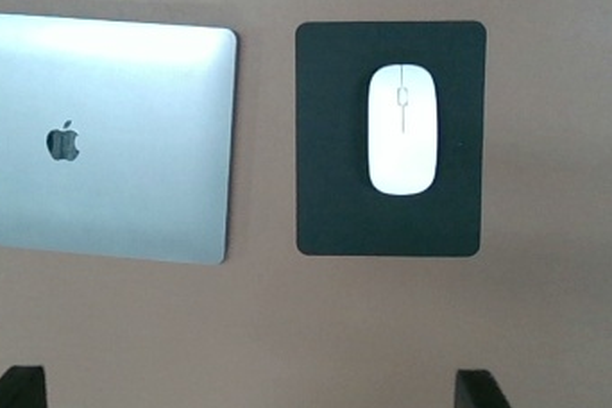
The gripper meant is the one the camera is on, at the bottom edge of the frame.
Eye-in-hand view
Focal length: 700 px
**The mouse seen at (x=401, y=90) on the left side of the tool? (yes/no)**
No

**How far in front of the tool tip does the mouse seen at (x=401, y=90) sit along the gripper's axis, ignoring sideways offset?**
423 mm

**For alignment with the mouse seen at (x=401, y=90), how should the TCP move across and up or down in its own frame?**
100 mm to the right, 70 mm up

